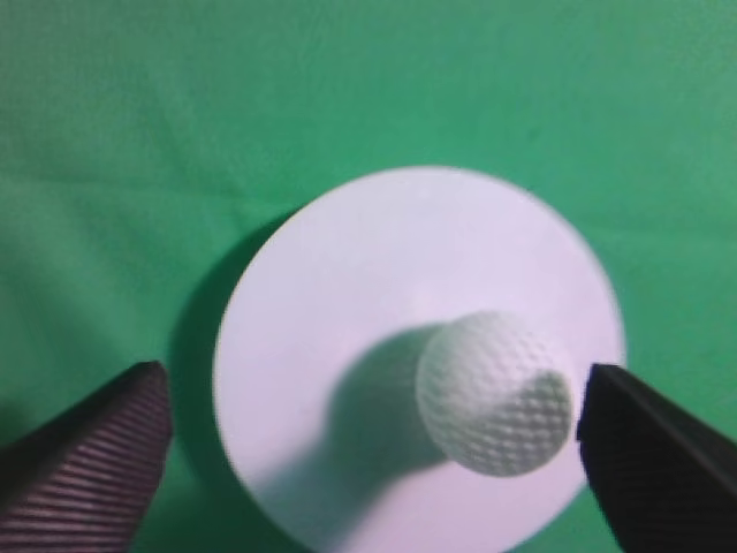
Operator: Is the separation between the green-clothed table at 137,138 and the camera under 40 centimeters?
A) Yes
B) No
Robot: A
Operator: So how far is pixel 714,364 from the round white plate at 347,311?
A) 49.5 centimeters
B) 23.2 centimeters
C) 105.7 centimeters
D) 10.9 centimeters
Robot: D
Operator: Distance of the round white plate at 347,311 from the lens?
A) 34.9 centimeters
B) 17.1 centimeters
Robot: B
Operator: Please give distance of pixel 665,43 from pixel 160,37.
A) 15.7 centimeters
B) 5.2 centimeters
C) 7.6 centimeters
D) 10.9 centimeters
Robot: A
